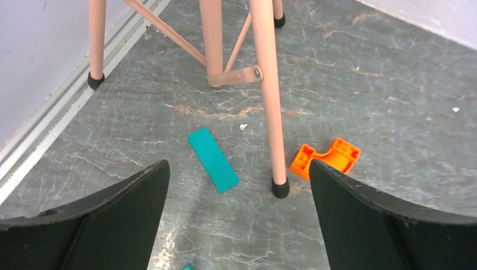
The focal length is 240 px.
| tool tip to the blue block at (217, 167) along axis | 6 cm |
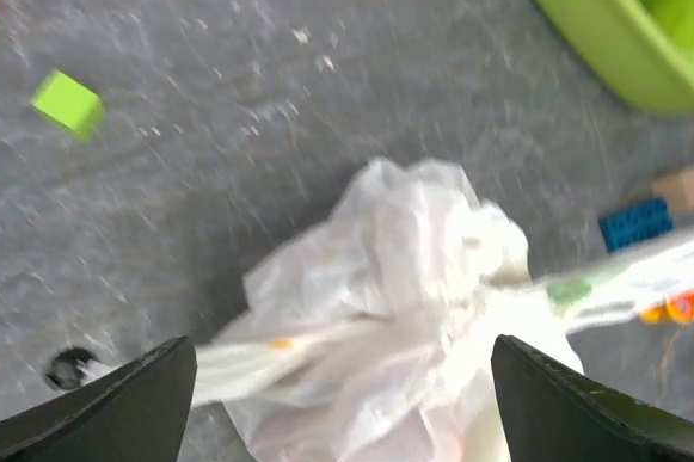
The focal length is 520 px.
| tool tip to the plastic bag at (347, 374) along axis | 4 cm |
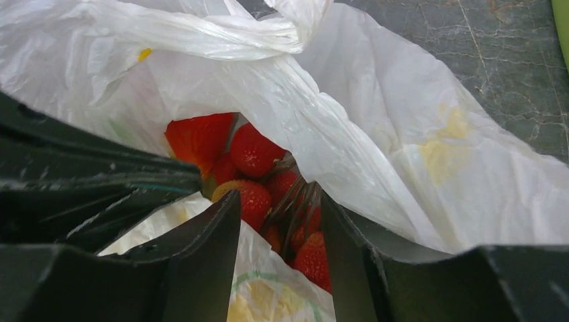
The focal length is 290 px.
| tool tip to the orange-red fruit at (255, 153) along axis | 4 cm |
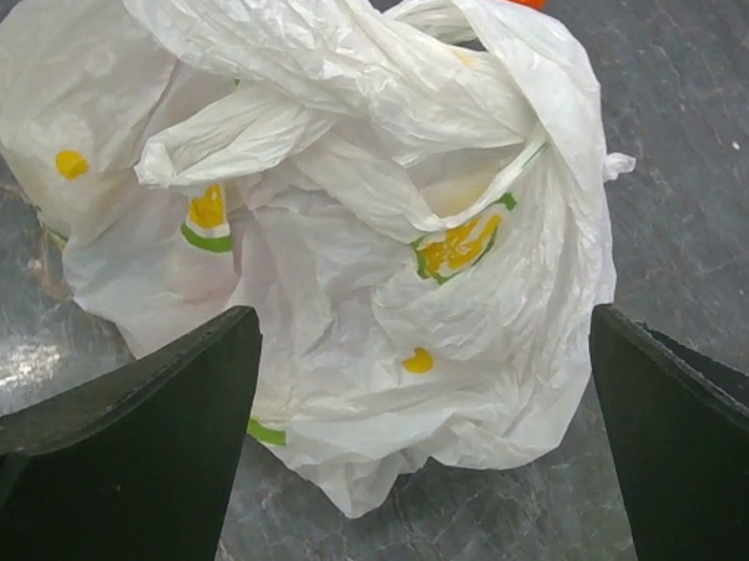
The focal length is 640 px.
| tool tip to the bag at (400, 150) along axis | 6 cm |
